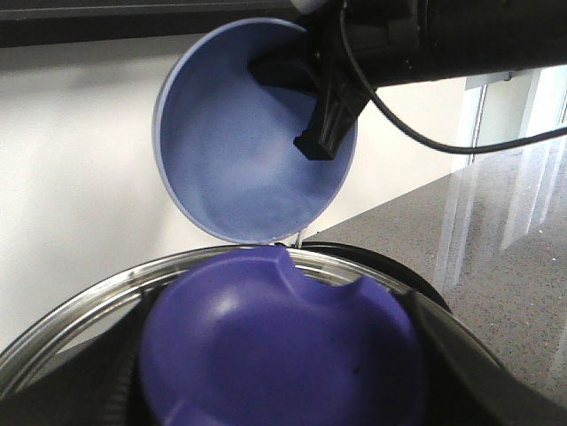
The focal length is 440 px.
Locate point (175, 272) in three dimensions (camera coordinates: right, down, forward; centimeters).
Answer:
(-4.4, 3.1, 17.8)

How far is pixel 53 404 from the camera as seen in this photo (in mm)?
61

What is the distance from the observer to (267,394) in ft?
0.27

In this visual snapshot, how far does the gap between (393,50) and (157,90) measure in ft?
0.86

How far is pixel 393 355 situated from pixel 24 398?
63mm

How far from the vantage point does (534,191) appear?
0.77 meters

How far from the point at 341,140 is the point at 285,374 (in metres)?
0.19

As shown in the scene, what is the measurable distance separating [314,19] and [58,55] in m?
0.22

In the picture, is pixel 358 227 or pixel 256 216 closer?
pixel 256 216

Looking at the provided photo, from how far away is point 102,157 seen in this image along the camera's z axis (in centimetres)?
41.7

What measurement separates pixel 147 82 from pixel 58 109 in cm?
8.3

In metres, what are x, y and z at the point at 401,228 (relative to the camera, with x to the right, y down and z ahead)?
(0.178, 0.050, 0.661)

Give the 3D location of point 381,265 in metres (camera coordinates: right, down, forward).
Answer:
(0.075, 0.054, 0.336)

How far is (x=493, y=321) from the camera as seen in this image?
0.48 meters

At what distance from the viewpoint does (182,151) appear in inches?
11.81

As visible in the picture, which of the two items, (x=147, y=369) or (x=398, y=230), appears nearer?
(x=147, y=369)

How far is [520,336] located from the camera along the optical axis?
461 millimetres

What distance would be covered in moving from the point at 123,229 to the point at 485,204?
0.57m

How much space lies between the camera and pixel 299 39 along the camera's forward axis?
287 millimetres

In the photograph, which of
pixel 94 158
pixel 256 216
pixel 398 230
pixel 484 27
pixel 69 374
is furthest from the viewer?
pixel 398 230

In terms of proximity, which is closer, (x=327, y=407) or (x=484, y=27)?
(x=327, y=407)

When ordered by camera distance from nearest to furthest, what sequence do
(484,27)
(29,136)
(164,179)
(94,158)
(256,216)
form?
(484,27)
(164,179)
(256,216)
(29,136)
(94,158)

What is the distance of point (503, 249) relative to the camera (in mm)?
609
